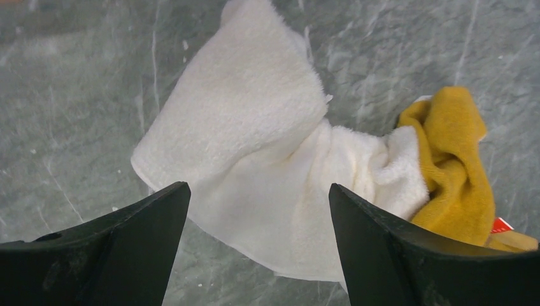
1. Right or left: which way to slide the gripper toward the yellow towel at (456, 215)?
right
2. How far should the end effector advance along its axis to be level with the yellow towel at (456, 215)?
0.018 meters
